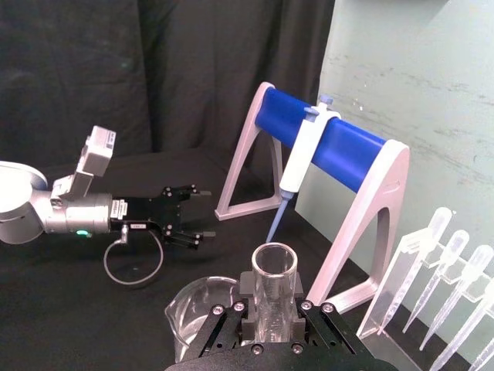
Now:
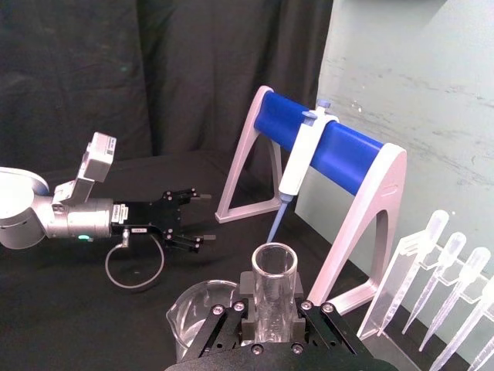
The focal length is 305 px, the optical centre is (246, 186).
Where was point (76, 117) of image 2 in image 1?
[76, 113]
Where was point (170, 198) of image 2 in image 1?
[169, 194]
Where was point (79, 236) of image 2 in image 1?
[77, 232]
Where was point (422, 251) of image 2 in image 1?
[424, 249]
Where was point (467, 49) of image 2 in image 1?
[470, 48]
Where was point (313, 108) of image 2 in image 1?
[315, 105]
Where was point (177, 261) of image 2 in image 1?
[176, 258]
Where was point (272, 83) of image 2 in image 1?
[273, 80]
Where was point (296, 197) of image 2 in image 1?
[297, 195]
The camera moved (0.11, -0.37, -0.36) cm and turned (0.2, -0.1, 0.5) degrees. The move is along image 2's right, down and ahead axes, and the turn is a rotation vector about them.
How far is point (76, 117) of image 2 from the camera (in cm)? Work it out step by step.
In image 1: (76, 113)
Lens distortion: small
With the camera's turn undone = (76, 113) rotated by (-0.2, 0.1, -0.5) degrees = (76, 116)
Disparity in y = 116 - 117 = -1 px, too small to triangulate
Depth by eye: about 72.3 cm
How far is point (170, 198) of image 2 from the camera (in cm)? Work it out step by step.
In image 1: (169, 194)
Lens distortion: small
With the camera's turn undone = (169, 194) rotated by (-0.2, 0.1, -0.5) degrees = (170, 196)
Disparity in y = 196 - 198 = -2 px, too small to triangulate
Depth by eye: about 48.1 cm
